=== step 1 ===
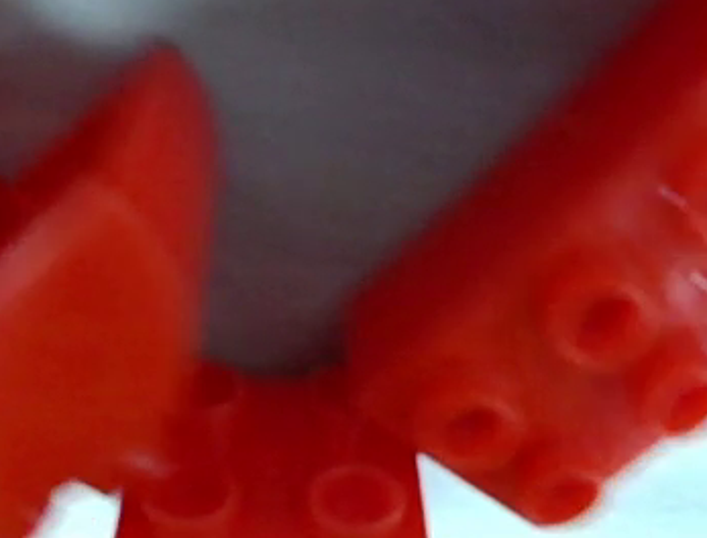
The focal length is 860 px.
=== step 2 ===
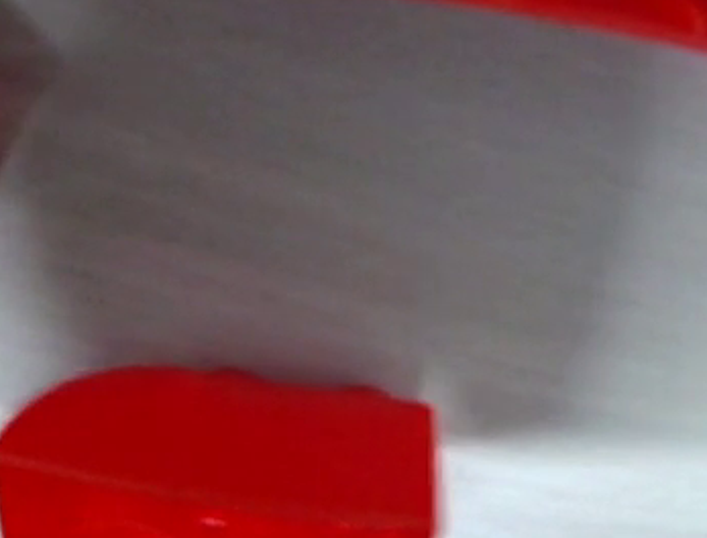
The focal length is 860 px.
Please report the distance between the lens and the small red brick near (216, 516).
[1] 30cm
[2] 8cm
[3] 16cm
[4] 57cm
[2]
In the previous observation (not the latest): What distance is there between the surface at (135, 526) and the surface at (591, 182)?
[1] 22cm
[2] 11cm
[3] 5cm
[3]
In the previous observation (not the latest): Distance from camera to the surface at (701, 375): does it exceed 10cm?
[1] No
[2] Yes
[1]
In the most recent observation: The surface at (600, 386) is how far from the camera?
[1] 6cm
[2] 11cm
[2]
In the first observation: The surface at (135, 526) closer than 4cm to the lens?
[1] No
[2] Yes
[1]
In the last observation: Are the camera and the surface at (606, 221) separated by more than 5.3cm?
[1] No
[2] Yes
[2]
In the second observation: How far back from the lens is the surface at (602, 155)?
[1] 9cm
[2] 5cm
[1]
